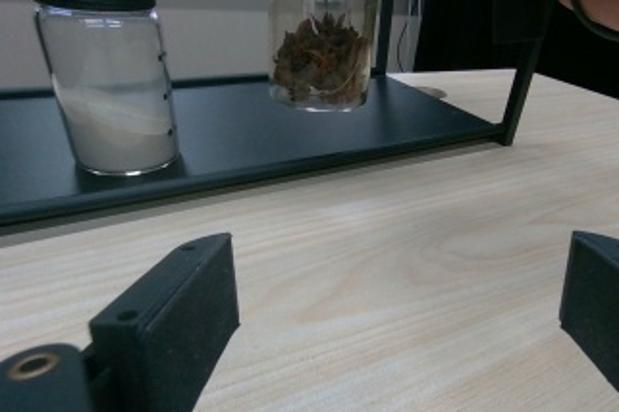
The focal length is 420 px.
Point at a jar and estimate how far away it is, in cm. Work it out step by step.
Location: (322, 22)
Edge pixels: (270, 51), (371, 51)
Apparent size = 371 − 270 = 101 px
Physical size ≈ 6.1 cm
Distance from the camera = focal length × physical size / apparent size = 420 × 6.1 / 101 = 25.4 cm
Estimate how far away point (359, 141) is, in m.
0.314
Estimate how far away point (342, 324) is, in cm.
17.1
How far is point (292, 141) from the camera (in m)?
0.302
